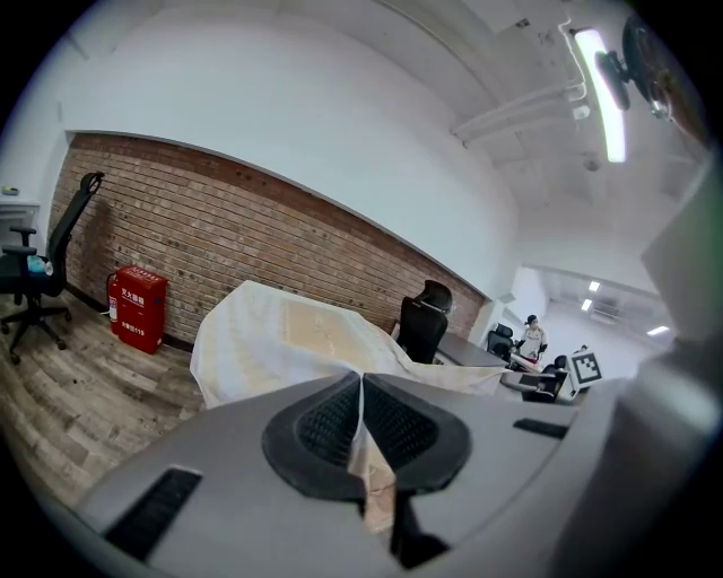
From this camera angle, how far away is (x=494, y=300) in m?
2.232

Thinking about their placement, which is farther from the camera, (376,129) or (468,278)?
(468,278)

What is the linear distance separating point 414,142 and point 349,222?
36.67 inches

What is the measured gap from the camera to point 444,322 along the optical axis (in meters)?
1.045

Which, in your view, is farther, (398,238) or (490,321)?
(490,321)

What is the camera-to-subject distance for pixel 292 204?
42.50 inches

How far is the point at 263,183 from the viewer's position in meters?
0.969

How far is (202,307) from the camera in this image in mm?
971

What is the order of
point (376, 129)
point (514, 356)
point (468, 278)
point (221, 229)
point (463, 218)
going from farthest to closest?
point (514, 356), point (468, 278), point (463, 218), point (376, 129), point (221, 229)

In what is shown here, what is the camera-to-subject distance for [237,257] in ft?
3.328

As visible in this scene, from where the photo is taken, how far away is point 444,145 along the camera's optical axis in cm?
129.9

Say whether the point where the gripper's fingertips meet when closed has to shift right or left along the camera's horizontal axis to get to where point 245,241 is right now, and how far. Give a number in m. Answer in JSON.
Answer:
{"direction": "left", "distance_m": 0.787}

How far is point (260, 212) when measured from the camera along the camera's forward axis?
3.312ft

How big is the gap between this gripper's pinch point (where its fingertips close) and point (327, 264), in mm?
1222

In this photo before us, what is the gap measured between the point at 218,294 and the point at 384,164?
1.548m

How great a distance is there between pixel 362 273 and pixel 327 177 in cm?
77.1

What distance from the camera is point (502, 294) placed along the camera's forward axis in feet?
6.974

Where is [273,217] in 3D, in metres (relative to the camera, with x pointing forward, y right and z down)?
(1.054, -0.595, -0.489)

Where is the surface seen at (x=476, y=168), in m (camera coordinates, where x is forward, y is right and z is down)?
(1.539, 1.357, -1.408)

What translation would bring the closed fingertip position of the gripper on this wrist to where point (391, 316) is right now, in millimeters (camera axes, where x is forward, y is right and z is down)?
(1531, 293, 226)

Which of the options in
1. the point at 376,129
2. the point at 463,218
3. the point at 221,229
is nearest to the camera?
the point at 221,229

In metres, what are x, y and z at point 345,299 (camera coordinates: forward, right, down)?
(1.403, -0.128, 0.095)

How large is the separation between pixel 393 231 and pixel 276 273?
0.937 meters

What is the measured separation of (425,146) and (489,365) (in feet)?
6.586

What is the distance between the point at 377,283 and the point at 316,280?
0.532m

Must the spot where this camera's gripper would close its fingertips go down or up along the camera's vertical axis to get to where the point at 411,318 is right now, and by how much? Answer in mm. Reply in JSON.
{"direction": "down", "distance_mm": 191}

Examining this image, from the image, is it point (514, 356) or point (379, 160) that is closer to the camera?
point (379, 160)
